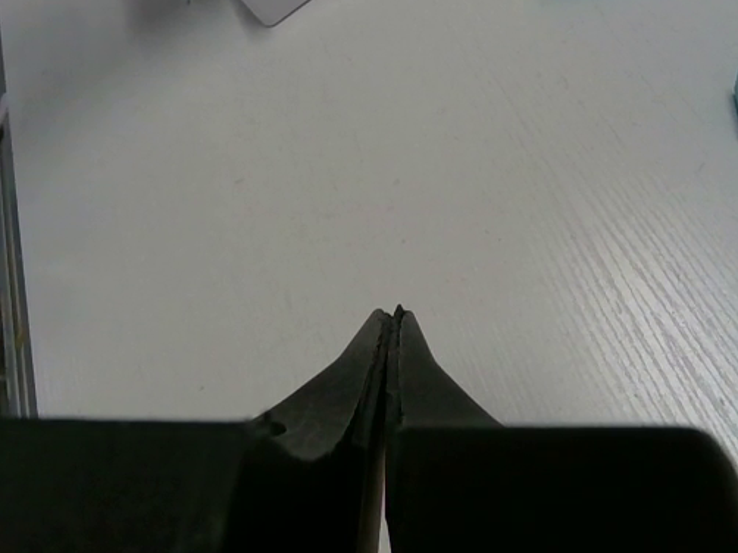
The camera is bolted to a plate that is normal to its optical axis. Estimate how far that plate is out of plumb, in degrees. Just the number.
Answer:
60
